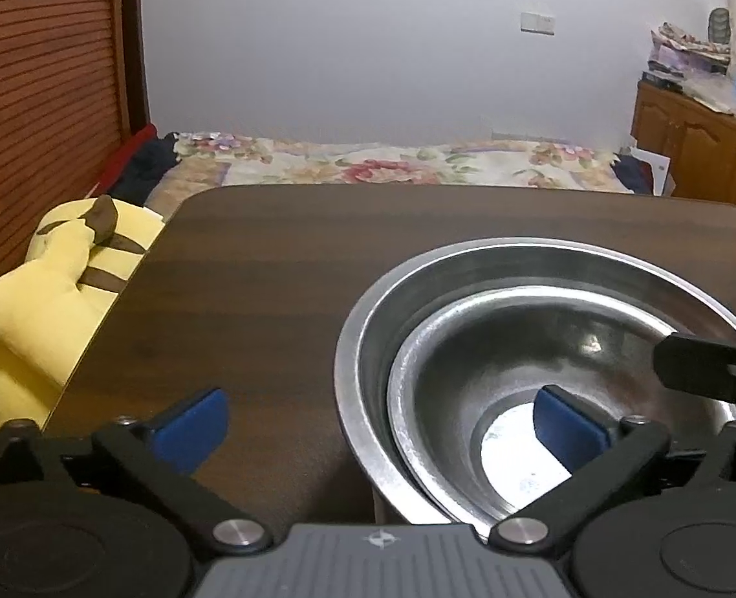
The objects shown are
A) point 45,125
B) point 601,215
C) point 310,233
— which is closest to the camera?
point 310,233

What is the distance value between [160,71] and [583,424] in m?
2.31

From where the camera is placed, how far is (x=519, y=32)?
183.0 centimetres

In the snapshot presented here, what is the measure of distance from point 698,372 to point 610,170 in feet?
4.55

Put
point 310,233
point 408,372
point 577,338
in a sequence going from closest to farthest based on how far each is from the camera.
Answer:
point 408,372
point 577,338
point 310,233

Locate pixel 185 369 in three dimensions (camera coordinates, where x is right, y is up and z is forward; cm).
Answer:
(-10.1, -4.0, 25.3)

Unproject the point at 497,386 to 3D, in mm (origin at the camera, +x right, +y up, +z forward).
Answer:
(55, -37, 197)

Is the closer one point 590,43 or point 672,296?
point 672,296

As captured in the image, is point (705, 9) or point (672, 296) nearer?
point (672, 296)

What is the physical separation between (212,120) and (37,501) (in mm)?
2252

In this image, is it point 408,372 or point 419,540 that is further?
point 408,372

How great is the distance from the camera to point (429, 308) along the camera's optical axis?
19.8cm

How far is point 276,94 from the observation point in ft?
6.51

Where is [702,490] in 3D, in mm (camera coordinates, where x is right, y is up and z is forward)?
(55, -33, 61)

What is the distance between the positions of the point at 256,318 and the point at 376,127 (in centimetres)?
195.6

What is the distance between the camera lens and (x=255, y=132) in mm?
2076

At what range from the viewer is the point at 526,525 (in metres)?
0.06

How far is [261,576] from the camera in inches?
2.14

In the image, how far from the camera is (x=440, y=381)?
186mm

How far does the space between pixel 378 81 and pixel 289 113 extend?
422 millimetres

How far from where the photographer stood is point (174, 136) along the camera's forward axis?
126.0 cm

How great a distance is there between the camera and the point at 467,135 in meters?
2.11

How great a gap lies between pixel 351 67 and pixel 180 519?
6.986 feet
